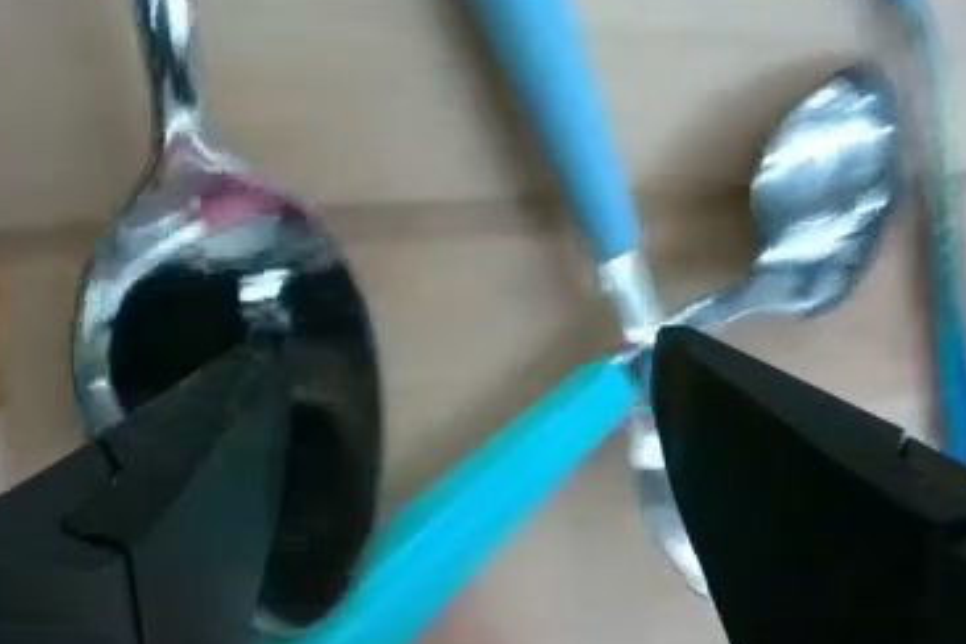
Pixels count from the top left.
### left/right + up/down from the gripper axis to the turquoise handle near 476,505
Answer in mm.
1 mm to the right, then 28 mm down

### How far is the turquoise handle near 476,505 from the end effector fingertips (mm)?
29 mm

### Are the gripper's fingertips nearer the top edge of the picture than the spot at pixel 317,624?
yes

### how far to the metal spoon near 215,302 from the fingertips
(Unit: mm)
34 mm

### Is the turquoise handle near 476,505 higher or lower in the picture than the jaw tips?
lower

